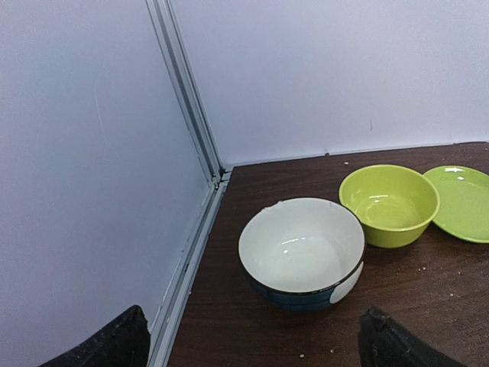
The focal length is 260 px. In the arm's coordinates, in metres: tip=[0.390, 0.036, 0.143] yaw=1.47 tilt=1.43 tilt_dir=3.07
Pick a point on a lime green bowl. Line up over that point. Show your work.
Lime green bowl: pixel (390, 202)
Spot straight below the gripper: below the picture
Offset right in the picture ≈ 0.150 m
Offset up in the picture ≈ 0.187 m
Picture right, in the arm's axes = (cos(yaw), sin(yaw)) = (cos(1.47), sin(1.47)) = (0.101, 0.995)
Picture up, in the arm's axes = (-sin(yaw), cos(yaw)) = (-0.995, 0.101)
Move = offset right × picture right + offset up × picture up = 0.150 × (0.101, 0.995) + 0.187 × (-0.995, 0.101) = (-0.171, 0.168) m
Target = tip + move = (0.390, 0.036) + (-0.171, 0.168) = (0.219, 0.204) m
Distance to move = √((-0.171)² + 0.168²) = 0.240 m
Lined up before the move (within 0.02 m)? 0.240 ≥ 0.02, so no
